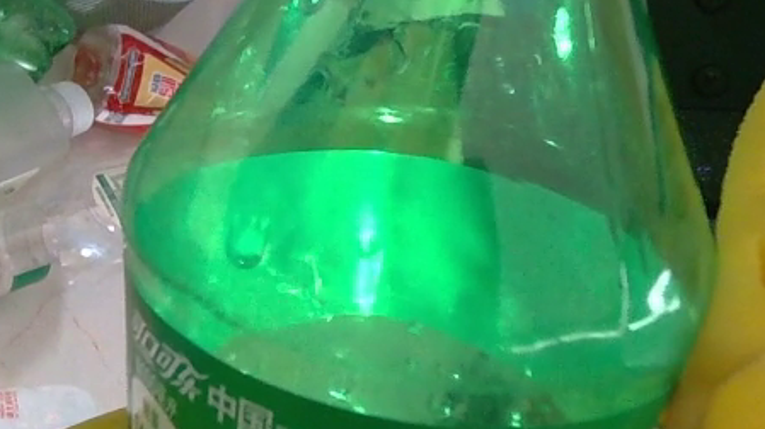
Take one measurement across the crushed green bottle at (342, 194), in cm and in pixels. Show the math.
Real size ≈ 5.2 cm
Edges: (126, 194), (695, 194)
Apparent size = 695 - 126 = 569 px
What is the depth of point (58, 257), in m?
0.315
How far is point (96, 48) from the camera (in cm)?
38.0
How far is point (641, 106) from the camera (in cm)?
5.5
